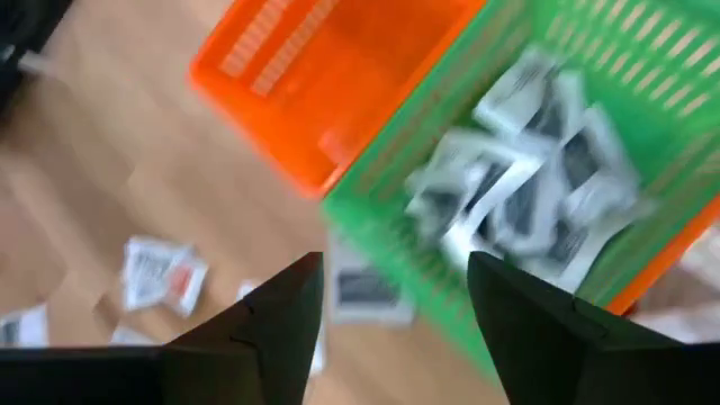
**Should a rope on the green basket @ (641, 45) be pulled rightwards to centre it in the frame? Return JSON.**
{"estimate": "no"}

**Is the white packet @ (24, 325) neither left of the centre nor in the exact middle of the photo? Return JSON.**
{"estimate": "no"}

